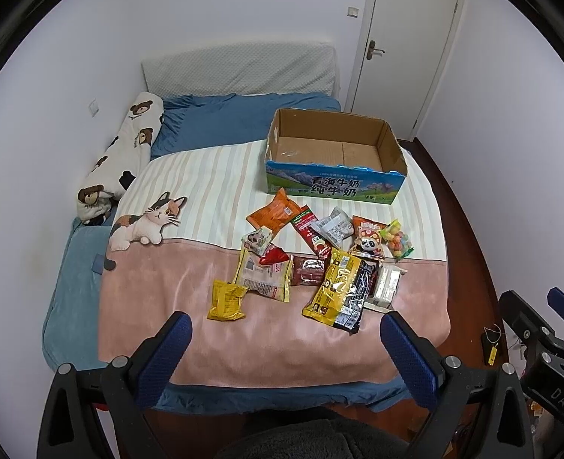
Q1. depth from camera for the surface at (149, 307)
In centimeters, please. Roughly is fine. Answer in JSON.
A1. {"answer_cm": 41}

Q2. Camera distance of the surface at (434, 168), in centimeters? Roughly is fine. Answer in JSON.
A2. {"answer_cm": 185}

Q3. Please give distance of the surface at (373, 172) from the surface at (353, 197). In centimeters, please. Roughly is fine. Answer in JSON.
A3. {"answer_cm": 9}

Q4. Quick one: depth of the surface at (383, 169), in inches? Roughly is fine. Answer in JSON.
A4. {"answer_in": 23}

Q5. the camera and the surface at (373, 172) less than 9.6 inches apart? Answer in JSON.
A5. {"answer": false}

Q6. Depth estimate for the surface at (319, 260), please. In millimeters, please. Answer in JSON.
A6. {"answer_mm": 471}

